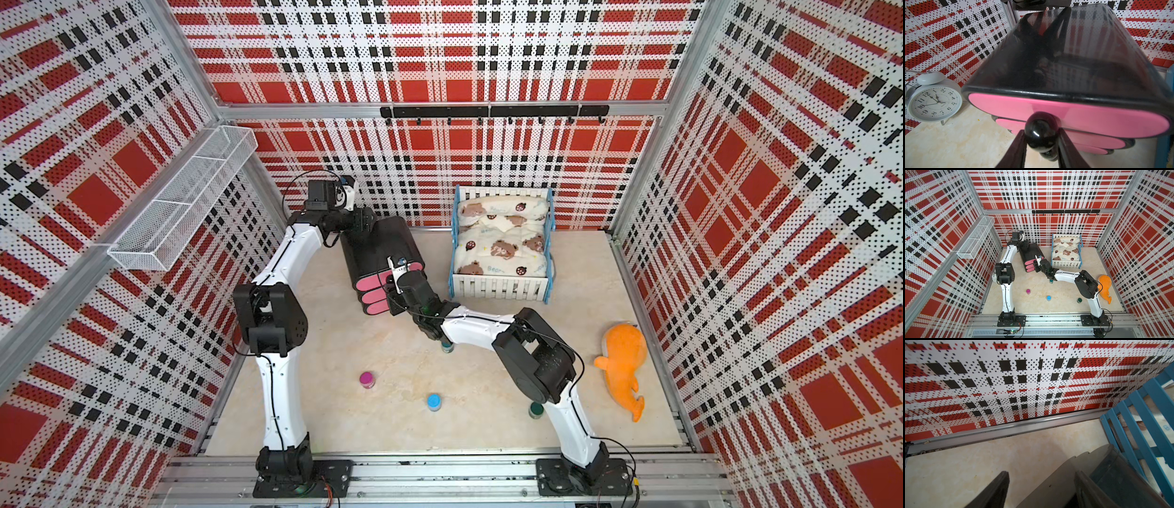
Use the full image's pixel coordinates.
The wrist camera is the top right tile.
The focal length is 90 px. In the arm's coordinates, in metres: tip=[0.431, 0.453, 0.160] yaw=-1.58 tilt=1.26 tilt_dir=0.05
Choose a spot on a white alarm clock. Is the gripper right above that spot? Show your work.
White alarm clock: pixel (934, 100)
Going straight down, the gripper lands at: (1040, 136)
Gap right in the image ≈ -0.309 m
Gap up in the image ≈ 0.116 m
Image right, in the arm's axes = (cos(yaw), sin(yaw)) = (cos(-1.58), sin(-1.58)) = (-0.009, -1.000)
Image up, in the arm's axes = (-sin(yaw), cos(yaw)) = (1.000, -0.009)
Move = gap right × image right + gap up × image up = -0.309 × (-0.009, -1.000) + 0.116 × (1.000, -0.009) = (0.119, 0.308) m
New position = tip + move = (0.431, 0.453) + (0.119, 0.308) = (0.550, 0.761) m
Length of the move = √(0.119² + 0.308²) = 0.330 m
Lined up (within 0.02 m)? 0.330 ≥ 0.02, so no
